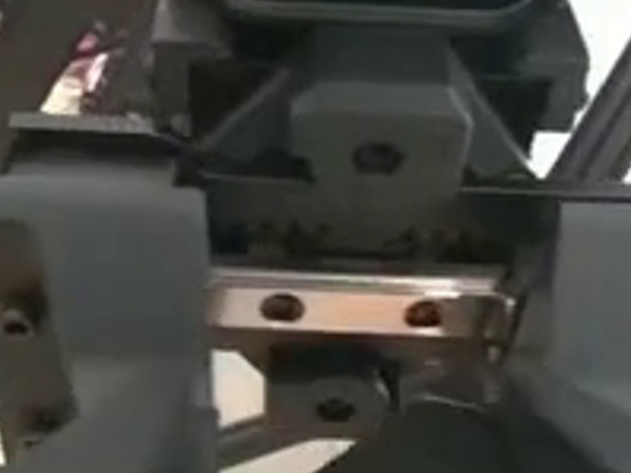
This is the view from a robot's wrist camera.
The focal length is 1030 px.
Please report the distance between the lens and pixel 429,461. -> around 0.11 metres
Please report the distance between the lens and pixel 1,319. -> around 0.13 metres
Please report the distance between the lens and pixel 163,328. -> around 0.13 metres
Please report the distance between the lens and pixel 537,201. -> around 0.13 metres
